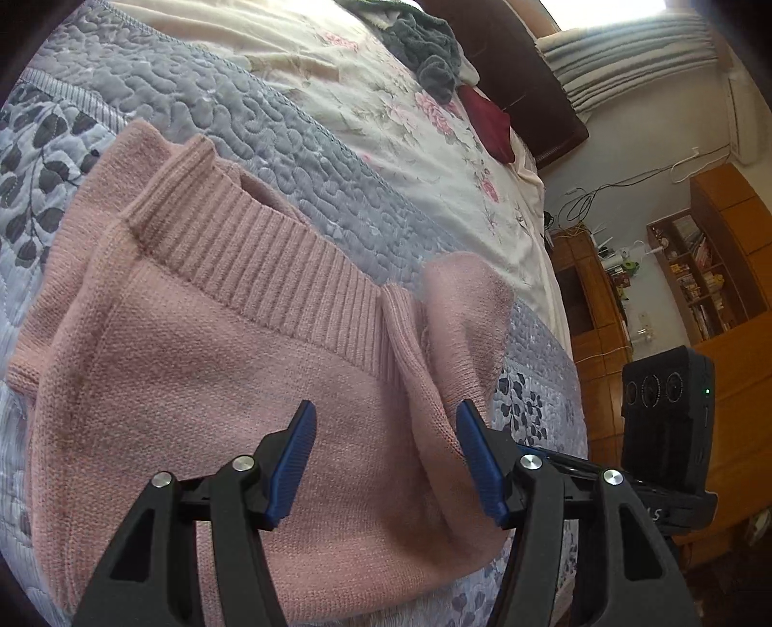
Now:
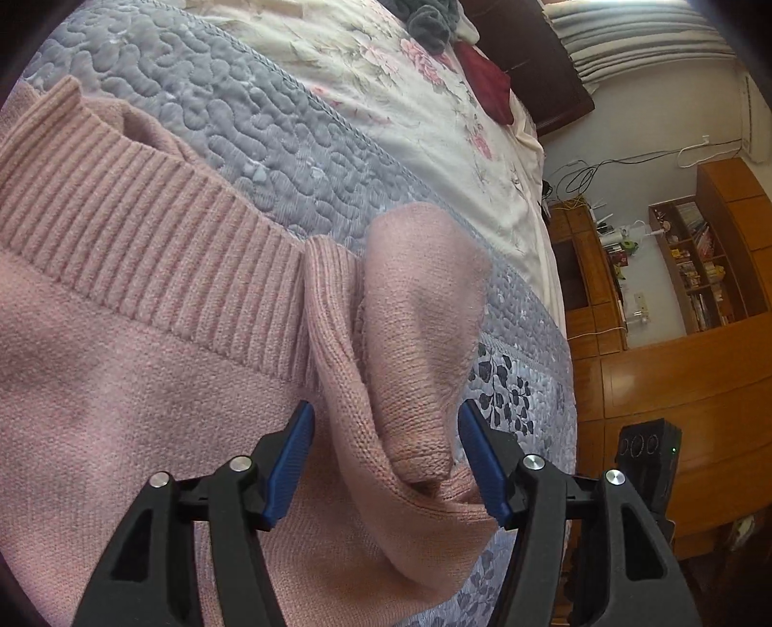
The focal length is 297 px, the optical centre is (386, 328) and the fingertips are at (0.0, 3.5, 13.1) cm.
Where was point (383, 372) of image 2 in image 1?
[448, 377]
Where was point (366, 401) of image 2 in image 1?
[438, 397]
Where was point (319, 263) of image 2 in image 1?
[394, 304]
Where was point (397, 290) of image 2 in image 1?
[453, 323]
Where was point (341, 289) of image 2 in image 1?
[411, 322]
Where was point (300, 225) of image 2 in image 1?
[368, 273]
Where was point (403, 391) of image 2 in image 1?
[462, 389]
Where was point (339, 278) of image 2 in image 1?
[409, 315]
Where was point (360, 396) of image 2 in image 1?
[434, 393]
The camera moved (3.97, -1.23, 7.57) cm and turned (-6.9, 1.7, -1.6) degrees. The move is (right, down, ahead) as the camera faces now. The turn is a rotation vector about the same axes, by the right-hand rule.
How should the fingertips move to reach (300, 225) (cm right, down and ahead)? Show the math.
Same point in image 1: (368, 273)
Lens distortion: too large to triangulate
Depth by eye ~ 20.2 cm
Right of the camera ~ -6.2 cm
Down from the camera ~ -7.5 cm
From the fingertips = (right, down, depth) - fingertips = (-6.2, -7.5, 20.2) - (0.0, 3.5, 13.1) = (-6.2, -11.0, 7.1) cm
Between the fingers? no
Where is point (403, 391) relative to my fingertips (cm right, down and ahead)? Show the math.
Same point in image 1: (462, 389)
Lens distortion: too large to triangulate
Depth by eye ~ 11.8 cm
Right of the camera = (x - centre x) * depth / focal length = (403 - 386) * 11.8 / 297 = 0.7 cm
Down from the camera = (y - centre y) * depth / focal length = (391 - 328) * 11.8 / 297 = 2.5 cm
From the fingertips = (right, down, depth) - fingertips = (0.7, 2.5, 11.8) - (0.0, 3.5, 13.1) = (0.7, -1.0, -1.3) cm
Between the fingers? maybe
